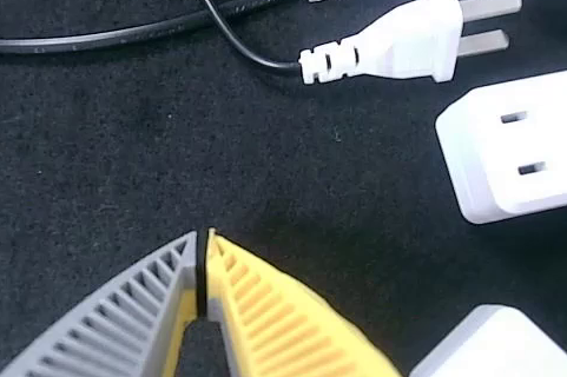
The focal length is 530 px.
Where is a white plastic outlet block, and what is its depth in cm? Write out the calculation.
Pixel: (542, 141)
Edge pixels: (523, 79), (549, 209)
Size in pixels = √((549 − 523)² + (209 − 79)²) = 133 px
Real size ≈ 2.9 cm
Depth = focal length × real size / size in pixels = 530 × 2.9 / 133 = 11.6 cm
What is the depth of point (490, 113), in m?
0.12
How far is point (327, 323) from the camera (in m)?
0.09
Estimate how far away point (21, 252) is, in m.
0.15
